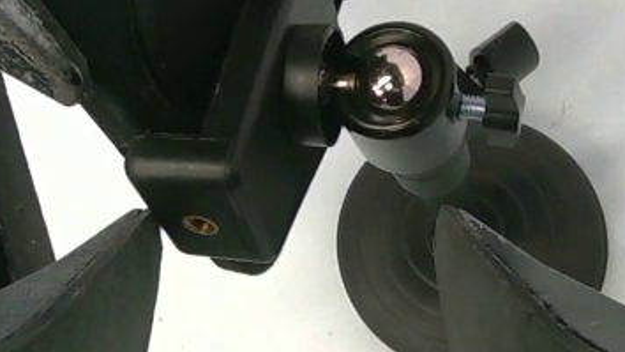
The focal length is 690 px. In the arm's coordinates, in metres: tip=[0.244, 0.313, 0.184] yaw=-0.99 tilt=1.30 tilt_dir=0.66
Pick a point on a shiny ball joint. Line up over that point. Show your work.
Shiny ball joint: pixel (387, 78)
Going straight down, the gripper lands at: (297, 223)
Error right in the picture ≈ 0.023 m
Error up in the picture ≈ 0.027 m
Picture right, in the arm's axes = (cos(yaw), sin(yaw)) = (cos(-0.99), sin(-0.99)) = (0.549, -0.836)
Picture up, in the arm's axes = (-sin(yaw), cos(yaw)) = (0.836, 0.549)
Move = error right × picture right + error up × picture up = 0.023 × (0.549, -0.836) + 0.027 × (0.836, 0.549) = (0.035, -0.004) m
New position = tip + move = (0.244, 0.313) + (0.035, -0.004) = (0.279, 0.309) m
Distance to move = √(0.035² + (-0.004)²) = 0.035 m
Lined up before the move (within 0.02 m)? 0.035 ≥ 0.02, so no
